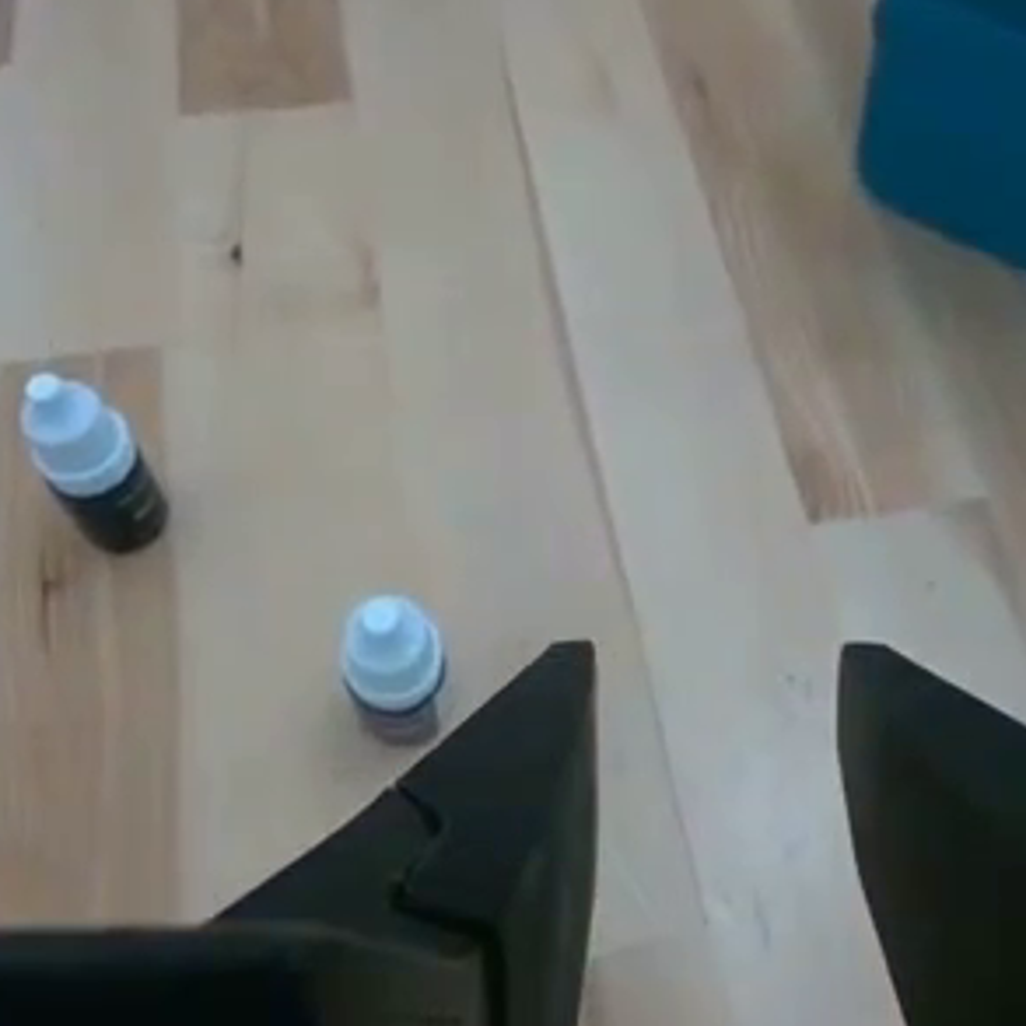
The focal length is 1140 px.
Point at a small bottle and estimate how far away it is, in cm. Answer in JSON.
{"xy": [89, 460], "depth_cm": 21.4}
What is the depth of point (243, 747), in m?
0.23
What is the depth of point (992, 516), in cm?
26.3
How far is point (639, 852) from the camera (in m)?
0.22
